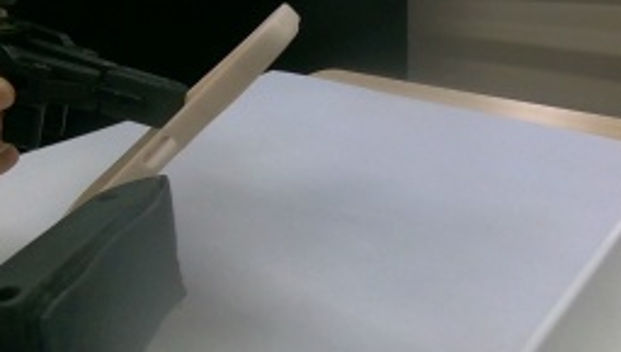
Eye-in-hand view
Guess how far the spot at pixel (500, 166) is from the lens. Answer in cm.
39.7cm.
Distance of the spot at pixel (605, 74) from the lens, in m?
1.387m.
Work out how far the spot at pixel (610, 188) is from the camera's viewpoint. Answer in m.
0.344m.
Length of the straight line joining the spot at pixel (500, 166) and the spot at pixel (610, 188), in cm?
8.1cm.
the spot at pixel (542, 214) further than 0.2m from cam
Yes.
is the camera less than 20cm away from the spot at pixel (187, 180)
No.
